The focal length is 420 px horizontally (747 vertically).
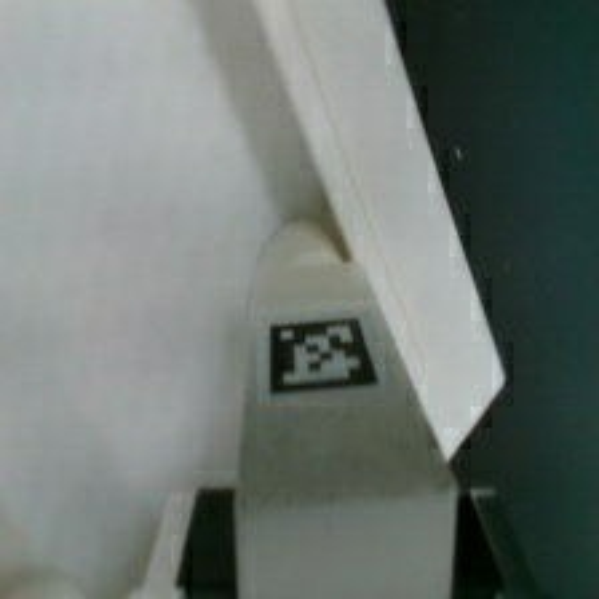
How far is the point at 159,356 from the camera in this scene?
0.478ft

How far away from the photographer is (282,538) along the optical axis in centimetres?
6.2

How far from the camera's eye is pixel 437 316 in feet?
0.42

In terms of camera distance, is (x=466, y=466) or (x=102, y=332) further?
(x=466, y=466)

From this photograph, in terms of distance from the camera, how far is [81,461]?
14.8 centimetres

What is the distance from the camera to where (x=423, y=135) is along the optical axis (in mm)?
118

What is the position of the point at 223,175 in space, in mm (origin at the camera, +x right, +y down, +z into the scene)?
(-27, -22, 139)

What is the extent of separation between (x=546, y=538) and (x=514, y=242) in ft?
0.26

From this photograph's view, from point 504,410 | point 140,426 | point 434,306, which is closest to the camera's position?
point 434,306

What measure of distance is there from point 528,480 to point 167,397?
0.481 ft

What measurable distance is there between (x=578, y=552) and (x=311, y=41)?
0.18m

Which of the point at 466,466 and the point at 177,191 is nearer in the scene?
the point at 177,191

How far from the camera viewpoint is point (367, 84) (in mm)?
114

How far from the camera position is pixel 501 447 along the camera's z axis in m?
0.17

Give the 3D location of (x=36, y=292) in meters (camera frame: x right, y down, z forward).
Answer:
(-0.086, 0.000, 0.137)

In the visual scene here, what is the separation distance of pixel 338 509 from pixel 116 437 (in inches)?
4.38

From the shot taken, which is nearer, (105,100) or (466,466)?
(105,100)

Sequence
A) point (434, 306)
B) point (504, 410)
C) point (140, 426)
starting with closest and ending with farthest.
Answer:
point (434, 306)
point (140, 426)
point (504, 410)

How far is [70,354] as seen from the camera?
0.463 ft

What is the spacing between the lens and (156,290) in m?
0.14

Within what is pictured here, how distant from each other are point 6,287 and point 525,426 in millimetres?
192

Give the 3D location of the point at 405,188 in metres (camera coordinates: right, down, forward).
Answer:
(0.029, -0.017, 0.120)

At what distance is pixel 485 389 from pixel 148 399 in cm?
11.2
